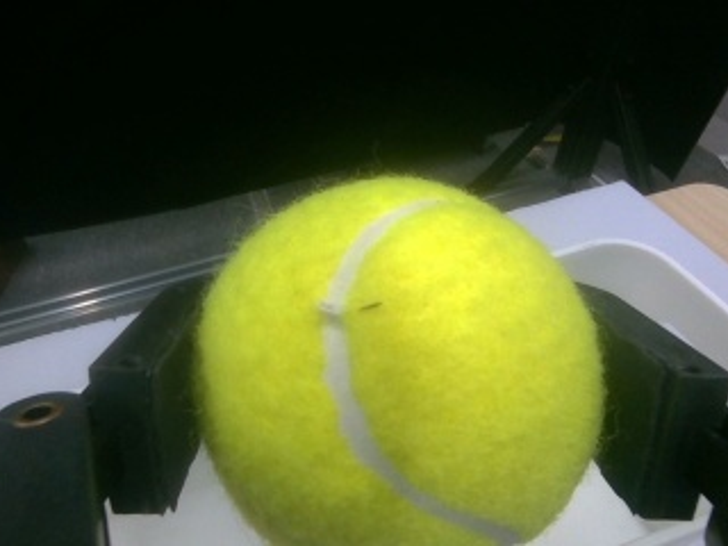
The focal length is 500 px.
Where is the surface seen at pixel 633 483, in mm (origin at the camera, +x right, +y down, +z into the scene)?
(39, 31, 74)

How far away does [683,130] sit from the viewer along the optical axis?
1256mm

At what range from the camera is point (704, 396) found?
6.9cm

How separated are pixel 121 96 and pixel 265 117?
0.294 metres

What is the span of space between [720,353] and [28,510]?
0.206 meters

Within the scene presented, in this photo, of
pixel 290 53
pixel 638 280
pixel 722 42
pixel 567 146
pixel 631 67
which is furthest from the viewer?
pixel 567 146

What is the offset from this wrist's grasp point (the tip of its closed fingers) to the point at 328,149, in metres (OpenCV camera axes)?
(-0.091, -0.316, 1.109)

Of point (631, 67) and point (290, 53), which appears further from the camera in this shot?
point (631, 67)

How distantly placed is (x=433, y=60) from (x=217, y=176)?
1.851ft

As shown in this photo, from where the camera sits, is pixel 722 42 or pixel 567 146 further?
pixel 567 146

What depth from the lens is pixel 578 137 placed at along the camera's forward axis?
1.390 metres

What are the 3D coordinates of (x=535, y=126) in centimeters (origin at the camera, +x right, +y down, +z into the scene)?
(45.7, -39.3, 134.7)

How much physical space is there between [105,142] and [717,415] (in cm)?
113.7

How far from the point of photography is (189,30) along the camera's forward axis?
884 millimetres

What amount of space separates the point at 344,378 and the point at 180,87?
3.425 ft

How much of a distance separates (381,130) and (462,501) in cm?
123.4

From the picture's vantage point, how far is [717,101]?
1177 mm

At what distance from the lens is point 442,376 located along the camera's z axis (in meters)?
0.061

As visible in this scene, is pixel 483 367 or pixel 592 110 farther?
pixel 592 110

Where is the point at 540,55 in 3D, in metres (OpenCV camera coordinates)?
(0.417, -0.517, 1.195)

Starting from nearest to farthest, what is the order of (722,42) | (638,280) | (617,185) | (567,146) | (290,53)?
(638,280), (617,185), (290,53), (722,42), (567,146)

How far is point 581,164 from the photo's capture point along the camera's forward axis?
4.781 feet

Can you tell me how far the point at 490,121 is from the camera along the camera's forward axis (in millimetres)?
1317

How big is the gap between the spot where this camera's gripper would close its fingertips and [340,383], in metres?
0.052

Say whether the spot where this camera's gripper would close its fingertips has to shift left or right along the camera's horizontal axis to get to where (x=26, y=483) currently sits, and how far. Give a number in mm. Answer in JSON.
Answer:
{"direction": "left", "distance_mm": 38}

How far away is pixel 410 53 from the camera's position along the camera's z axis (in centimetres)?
108.3

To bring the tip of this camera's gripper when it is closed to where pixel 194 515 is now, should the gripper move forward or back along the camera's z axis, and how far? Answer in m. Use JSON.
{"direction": "forward", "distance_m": 0.095}
